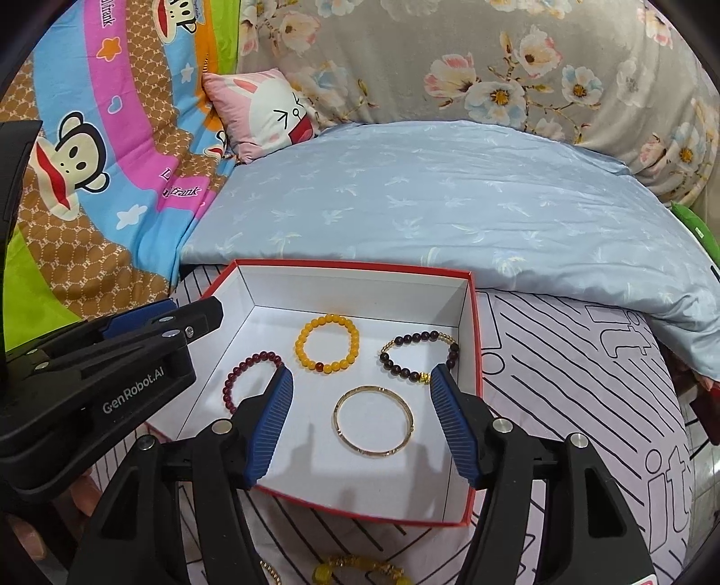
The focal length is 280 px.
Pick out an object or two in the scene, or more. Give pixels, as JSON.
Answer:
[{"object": "dark red bead bracelet", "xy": [229, 386]}, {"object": "gold chain", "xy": [270, 571]}, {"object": "yellow bead bracelet", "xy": [299, 344]}, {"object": "gold bangle", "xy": [373, 451]}]

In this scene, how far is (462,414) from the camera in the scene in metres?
0.082

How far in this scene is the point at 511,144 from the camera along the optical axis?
64.6 centimetres

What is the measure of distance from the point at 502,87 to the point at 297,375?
1009mm

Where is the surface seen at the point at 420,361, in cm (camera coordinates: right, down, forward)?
(4.9, 4.9, 22.8)

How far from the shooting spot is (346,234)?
1.066 feet

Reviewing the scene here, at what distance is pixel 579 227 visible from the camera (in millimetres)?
319

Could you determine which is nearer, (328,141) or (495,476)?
(495,476)

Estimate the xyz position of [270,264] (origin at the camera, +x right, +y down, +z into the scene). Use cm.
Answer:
(-8.7, -3.6, 25.5)

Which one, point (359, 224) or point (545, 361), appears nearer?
point (545, 361)

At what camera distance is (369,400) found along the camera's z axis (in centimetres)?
20.7

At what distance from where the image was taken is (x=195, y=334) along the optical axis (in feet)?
0.381

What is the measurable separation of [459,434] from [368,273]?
0.561 ft

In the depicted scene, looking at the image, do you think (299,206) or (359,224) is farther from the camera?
(299,206)

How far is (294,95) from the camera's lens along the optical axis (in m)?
0.753

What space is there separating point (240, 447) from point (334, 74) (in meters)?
1.067

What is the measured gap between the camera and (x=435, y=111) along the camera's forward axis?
0.781 metres

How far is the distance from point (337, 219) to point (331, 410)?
0.804 feet
